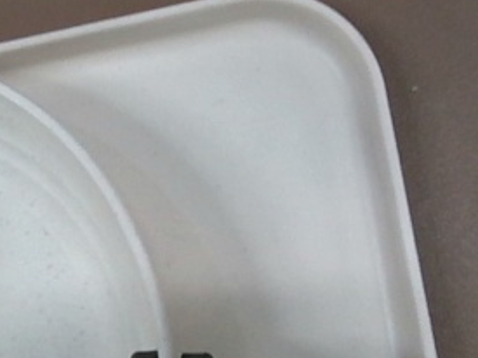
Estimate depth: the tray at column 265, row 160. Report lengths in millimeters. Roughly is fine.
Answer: 188 mm
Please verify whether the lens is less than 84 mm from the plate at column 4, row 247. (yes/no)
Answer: no
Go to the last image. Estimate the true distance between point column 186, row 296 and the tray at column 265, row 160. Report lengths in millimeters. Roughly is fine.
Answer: 43 mm
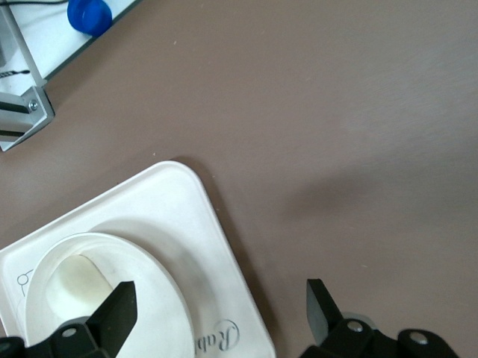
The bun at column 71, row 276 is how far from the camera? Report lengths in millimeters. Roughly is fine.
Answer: 271 mm
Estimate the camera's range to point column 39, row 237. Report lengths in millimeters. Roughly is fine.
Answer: 323 mm
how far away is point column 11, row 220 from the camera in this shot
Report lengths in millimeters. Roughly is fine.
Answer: 341 mm
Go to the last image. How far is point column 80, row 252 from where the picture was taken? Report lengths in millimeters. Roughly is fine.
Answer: 299 mm
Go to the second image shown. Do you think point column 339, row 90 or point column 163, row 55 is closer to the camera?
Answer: point column 339, row 90
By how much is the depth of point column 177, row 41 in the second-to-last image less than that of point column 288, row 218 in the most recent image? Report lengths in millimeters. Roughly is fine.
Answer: 48 mm
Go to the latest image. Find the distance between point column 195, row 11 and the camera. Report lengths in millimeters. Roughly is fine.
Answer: 259 mm
